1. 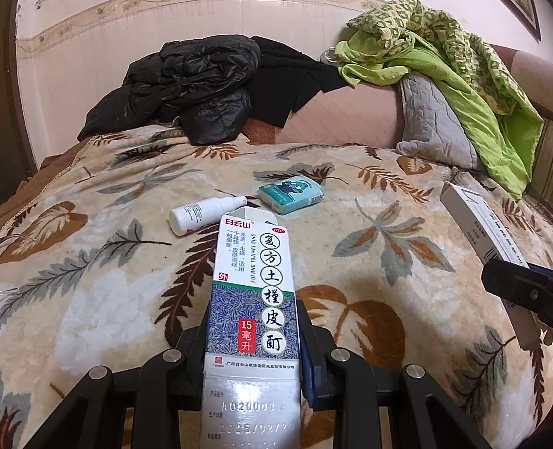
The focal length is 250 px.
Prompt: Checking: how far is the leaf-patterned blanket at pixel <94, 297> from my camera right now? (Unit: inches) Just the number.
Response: 6.7

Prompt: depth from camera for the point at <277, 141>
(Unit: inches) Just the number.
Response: 24.9

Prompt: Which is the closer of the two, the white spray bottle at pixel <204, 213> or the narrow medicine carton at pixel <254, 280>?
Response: narrow medicine carton

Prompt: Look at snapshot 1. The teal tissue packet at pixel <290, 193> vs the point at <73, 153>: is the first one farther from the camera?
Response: No

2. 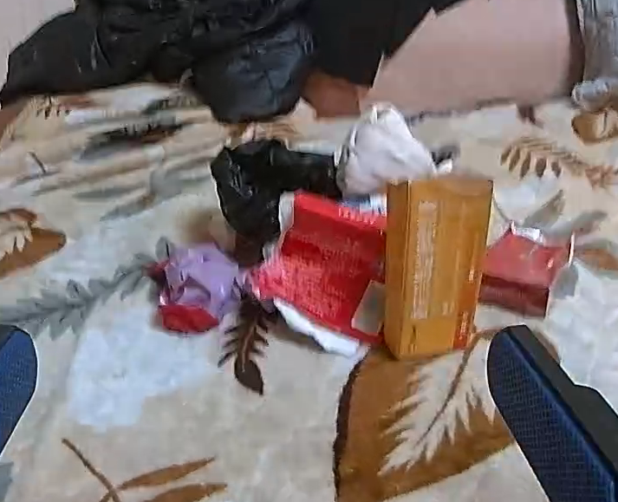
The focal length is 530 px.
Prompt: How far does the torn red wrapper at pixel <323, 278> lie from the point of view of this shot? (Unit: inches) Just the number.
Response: 12.9

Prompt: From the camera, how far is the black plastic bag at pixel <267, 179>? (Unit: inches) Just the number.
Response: 14.0

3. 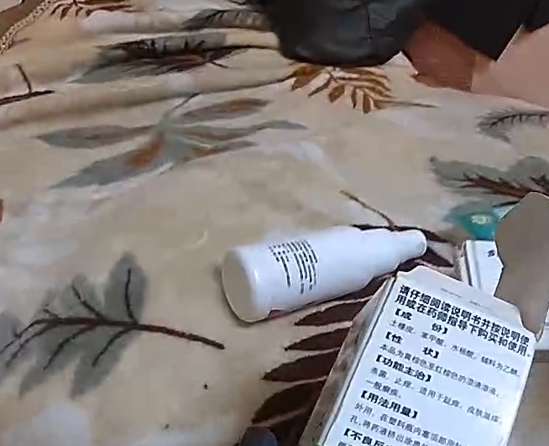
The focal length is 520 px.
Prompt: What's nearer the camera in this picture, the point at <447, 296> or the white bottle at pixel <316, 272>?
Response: point at <447, 296>

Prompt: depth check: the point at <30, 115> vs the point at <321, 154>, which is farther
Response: point at <30, 115>

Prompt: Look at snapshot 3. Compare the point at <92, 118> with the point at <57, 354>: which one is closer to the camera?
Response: point at <57, 354>

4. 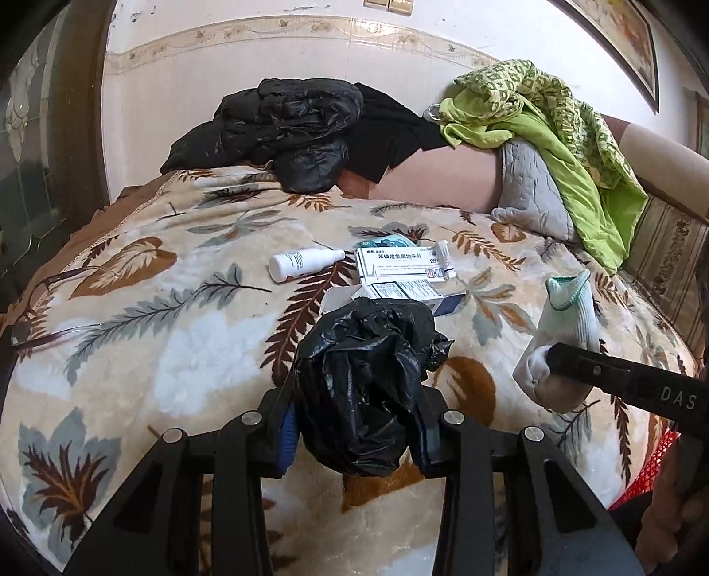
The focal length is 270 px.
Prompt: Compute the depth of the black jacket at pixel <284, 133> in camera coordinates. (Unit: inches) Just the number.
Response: 20.6

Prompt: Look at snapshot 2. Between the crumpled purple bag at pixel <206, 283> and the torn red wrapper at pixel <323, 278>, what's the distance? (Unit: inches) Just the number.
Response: 2.8

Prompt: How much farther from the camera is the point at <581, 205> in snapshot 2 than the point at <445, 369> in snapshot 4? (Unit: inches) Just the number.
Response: 8.6

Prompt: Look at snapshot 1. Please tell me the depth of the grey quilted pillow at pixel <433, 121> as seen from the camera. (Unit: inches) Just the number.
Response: 21.5

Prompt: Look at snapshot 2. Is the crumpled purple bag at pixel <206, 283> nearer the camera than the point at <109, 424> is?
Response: No

